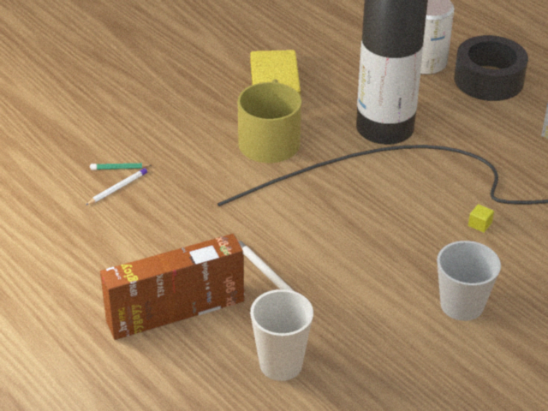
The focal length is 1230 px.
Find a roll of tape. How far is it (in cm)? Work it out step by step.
Pixel: (489, 79)
Edge pixels: (456, 62), (525, 73)
Size in pixels = √((525 − 456)² + (73 − 62)²) = 70 px
Physical size ≈ 10.7 cm
Distance from the camera = focal length × physical size / size in pixels = 1230 × 10.7 / 70 = 188.0 cm
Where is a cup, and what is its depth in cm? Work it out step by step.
Pixel: (282, 318)
Edge pixels: (282, 289), (282, 380)
Size in pixels = 380 − 289 = 91 px
Physical size ≈ 11.0 cm
Distance from the camera = focal length × physical size / size in pixels = 1230 × 11.0 / 91 = 148.7 cm
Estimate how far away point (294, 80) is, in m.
1.89
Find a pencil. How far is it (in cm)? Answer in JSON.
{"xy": [117, 186], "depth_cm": 173.5}
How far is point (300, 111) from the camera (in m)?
1.76
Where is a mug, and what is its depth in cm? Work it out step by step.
Pixel: (269, 133)
Edge pixels: (269, 82), (269, 162)
Size in pixels = 162 − 82 = 80 px
Physical size ≈ 12.0 cm
Distance from the camera = focal length × physical size / size in pixels = 1230 × 12.0 / 80 = 184.5 cm
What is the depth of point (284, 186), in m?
1.75
